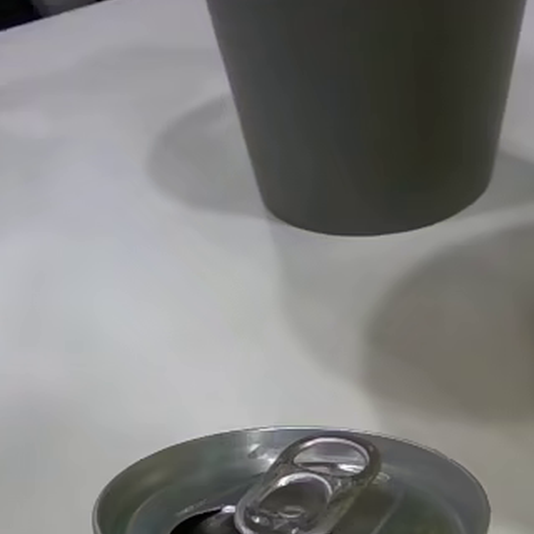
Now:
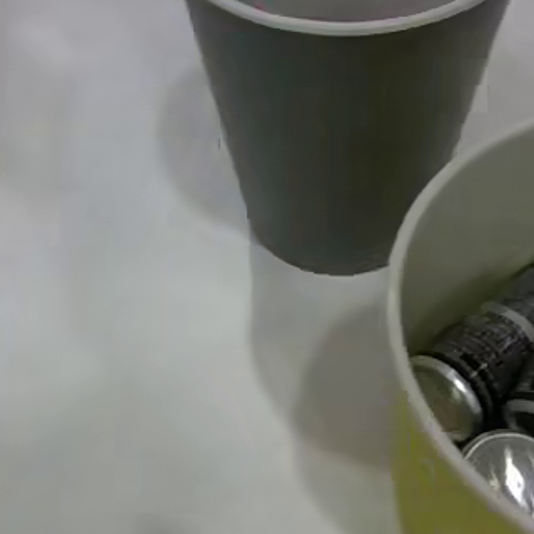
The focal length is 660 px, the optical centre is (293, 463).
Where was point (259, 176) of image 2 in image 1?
[280, 66]
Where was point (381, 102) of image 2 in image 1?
out of view
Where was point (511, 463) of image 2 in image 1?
out of view
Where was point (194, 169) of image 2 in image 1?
[198, 177]
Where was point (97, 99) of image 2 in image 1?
[87, 147]
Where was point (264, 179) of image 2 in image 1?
[287, 67]
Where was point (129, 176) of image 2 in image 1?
[122, 193]
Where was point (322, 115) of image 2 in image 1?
out of view
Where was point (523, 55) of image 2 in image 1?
out of view
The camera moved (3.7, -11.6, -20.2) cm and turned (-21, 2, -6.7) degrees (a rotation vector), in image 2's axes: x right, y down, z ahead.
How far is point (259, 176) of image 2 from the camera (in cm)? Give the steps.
Same point in image 1: (280, 66)
Lens distortion: too large to triangulate
Depth by eye ≈ 44.0 cm
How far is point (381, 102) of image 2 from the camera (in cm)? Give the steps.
Same point in image 1: out of view, so can't triangulate
Depth by eye ≈ 34.9 cm
